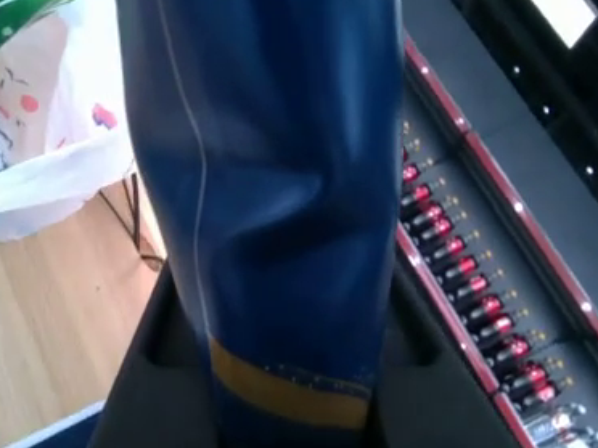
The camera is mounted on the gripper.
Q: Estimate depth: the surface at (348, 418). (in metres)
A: About 0.07 meters from the camera.
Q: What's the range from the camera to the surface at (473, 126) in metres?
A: Close to 2.14 meters.
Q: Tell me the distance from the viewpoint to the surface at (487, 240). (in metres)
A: Depth: 1.99 meters.
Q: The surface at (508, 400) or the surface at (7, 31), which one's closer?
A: It looks like the surface at (7, 31) is nearer.
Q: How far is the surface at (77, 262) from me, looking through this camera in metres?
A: 0.43 meters or so.
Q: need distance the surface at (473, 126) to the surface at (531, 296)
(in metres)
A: roughly 0.67 meters
